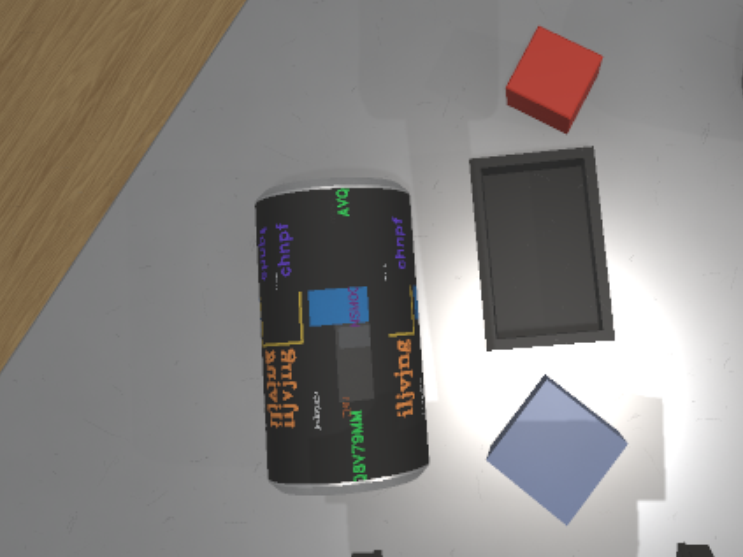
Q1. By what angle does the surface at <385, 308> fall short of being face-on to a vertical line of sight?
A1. 46 degrees

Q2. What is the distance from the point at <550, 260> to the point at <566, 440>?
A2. 3.2 inches

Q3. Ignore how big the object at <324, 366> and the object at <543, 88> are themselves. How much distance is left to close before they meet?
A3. 2.4 inches

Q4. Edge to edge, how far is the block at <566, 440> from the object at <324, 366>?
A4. 0.9 inches

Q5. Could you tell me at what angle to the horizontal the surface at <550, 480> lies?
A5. 0 degrees

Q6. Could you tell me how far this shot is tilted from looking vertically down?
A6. 11 degrees

